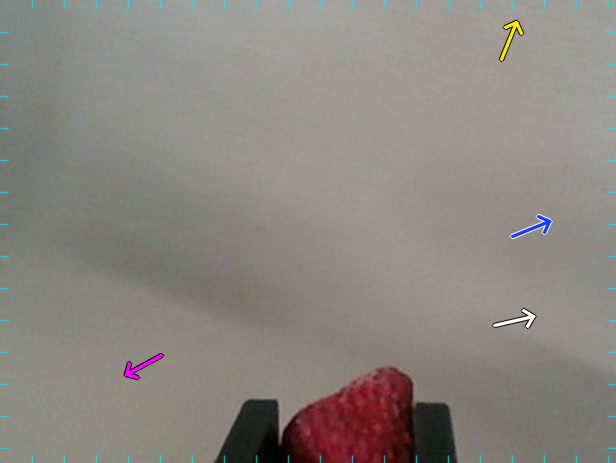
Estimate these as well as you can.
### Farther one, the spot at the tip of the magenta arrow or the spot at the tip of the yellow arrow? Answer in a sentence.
The spot at the tip of the magenta arrow is the farther one.

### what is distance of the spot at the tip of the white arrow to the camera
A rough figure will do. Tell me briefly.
25 centimetres, roughly.

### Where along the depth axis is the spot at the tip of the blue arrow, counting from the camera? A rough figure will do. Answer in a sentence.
The depth is 24 centimetres.

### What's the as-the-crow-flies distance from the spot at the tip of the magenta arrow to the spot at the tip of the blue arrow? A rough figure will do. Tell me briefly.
About 16 centimetres apart.

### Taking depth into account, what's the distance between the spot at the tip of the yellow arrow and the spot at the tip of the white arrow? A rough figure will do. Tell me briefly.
Around 10 centimetres.

